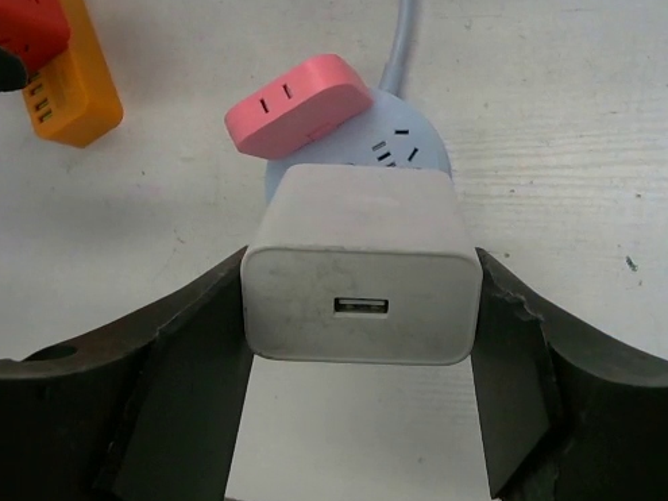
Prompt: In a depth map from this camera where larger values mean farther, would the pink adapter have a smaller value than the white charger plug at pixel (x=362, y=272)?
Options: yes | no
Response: no

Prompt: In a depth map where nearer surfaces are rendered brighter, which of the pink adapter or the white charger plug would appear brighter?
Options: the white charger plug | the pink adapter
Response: the white charger plug

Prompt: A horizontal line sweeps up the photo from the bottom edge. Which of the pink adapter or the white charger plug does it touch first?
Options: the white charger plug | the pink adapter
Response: the white charger plug

